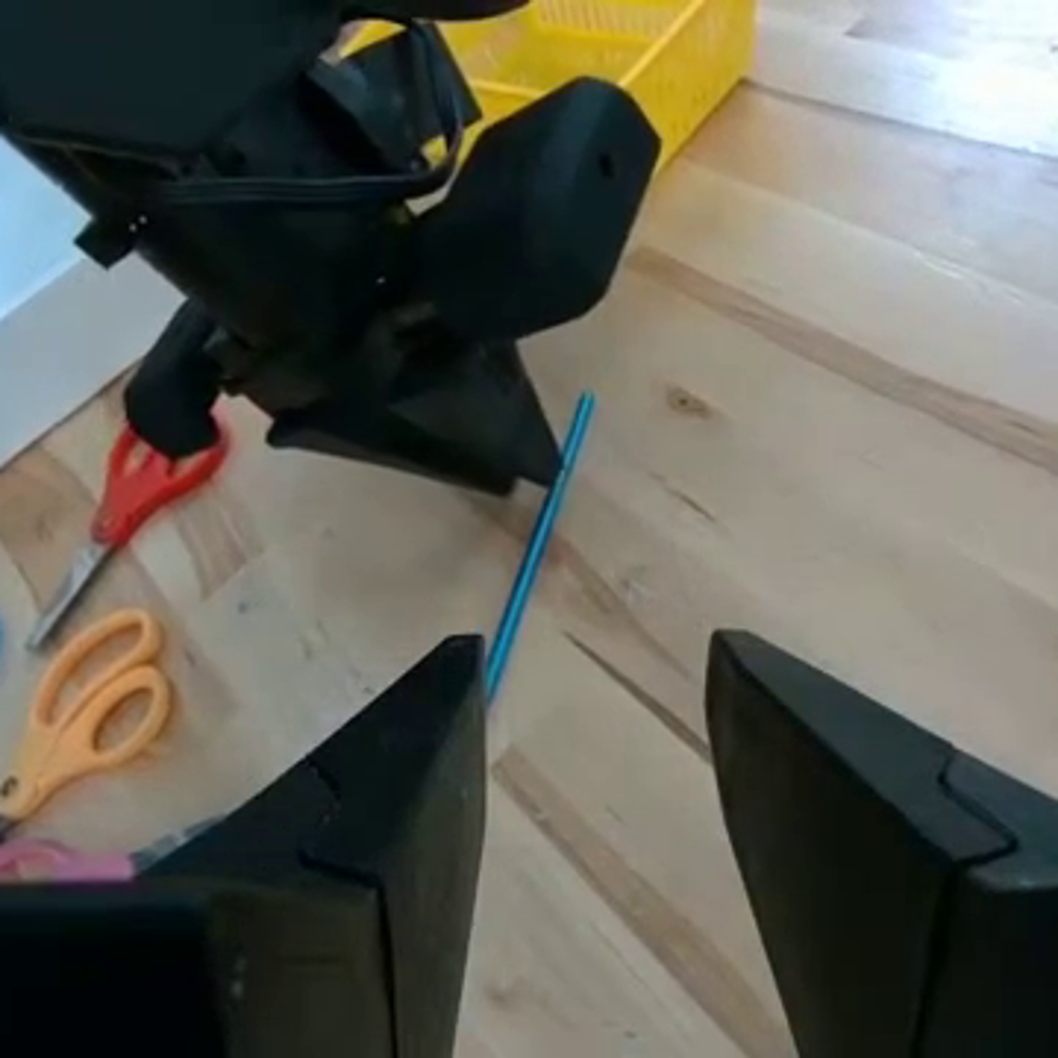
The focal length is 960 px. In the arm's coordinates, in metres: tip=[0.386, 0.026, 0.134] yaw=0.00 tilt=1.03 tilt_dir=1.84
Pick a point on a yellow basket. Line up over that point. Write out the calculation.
Yellow basket: pixel (662, 45)
Where the gripper would land: (822, 941)
Gap right in the picture ≈ 0.003 m
Gap up in the picture ≈ 0.282 m
Picture right, in the arm's axes = (cos(yaw), sin(yaw)) = (cos(0.00), sin(0.00)) = (1.000, 0.000)
Picture up, in the arm's axes = (-sin(yaw), cos(yaw)) = (0.000, 1.000)
Move = gap right × picture right + gap up × picture up = 0.003 × (1.000, 0.000) + 0.282 × (0.000, 1.000) = (0.003, 0.282) m
Goal = tip + move = (0.386, 0.026) + (0.003, 0.282) = (0.389, 0.308) m
Distance to move = √(0.003² + 0.282²) = 0.282 m
Lined up already (within 0.02 m)? 0.282 ≥ 0.02, so no
